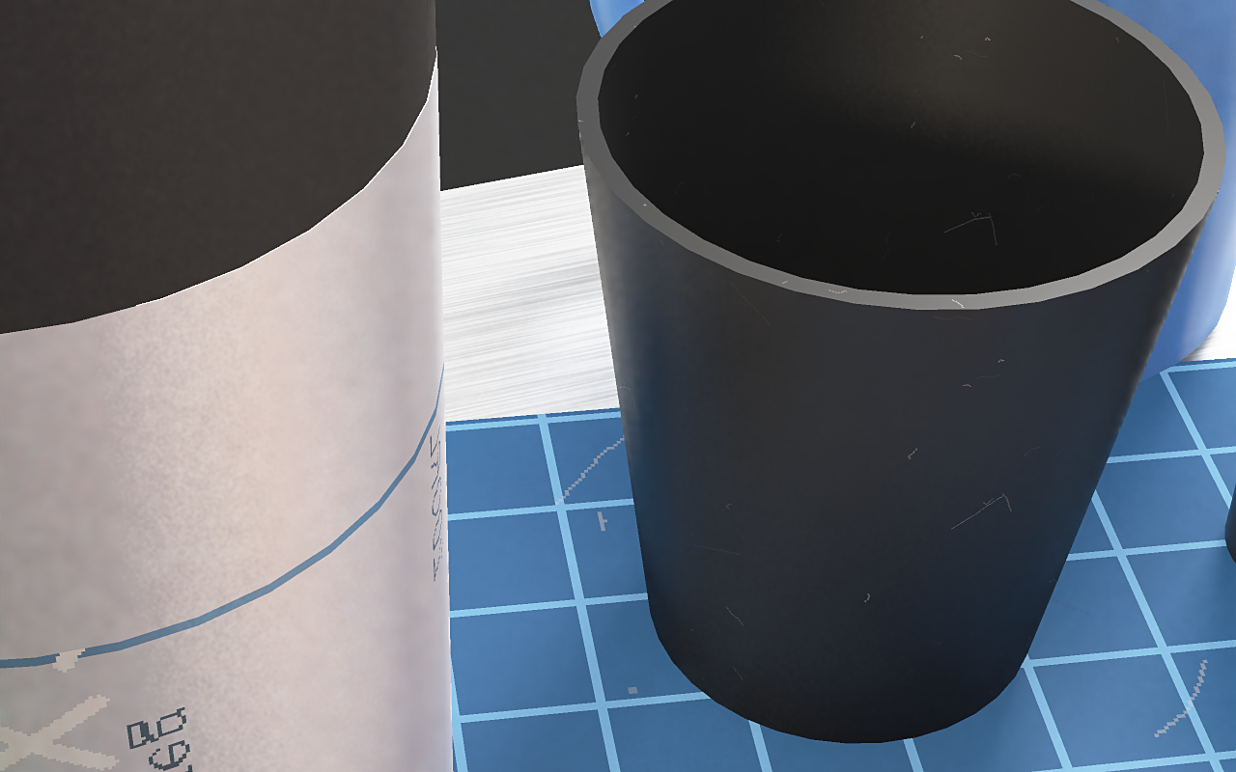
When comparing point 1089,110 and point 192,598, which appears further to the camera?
point 1089,110

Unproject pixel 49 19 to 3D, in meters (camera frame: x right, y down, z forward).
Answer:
(-0.043, -0.028, 0.187)

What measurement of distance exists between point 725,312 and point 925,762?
0.308 feet

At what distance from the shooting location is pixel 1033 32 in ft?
1.219

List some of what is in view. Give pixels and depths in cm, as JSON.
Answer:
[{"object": "cup", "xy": [873, 426], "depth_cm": 32.4}]

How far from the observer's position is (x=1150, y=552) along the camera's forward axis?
1.355 ft

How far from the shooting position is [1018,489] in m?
0.339

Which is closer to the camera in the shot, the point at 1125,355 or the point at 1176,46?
the point at 1125,355

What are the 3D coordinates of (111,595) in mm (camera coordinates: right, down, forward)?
(-46, 19, 225)

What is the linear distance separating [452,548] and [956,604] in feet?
0.306

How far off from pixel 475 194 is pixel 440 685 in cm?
21.8

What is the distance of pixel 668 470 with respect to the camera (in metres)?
0.353

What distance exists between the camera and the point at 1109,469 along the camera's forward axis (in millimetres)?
429

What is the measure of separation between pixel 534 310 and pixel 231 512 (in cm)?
23.5

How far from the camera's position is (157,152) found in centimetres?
19.9

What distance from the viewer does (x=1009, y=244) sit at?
389 mm

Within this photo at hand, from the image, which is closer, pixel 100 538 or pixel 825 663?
pixel 100 538

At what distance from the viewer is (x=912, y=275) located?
40.0 cm
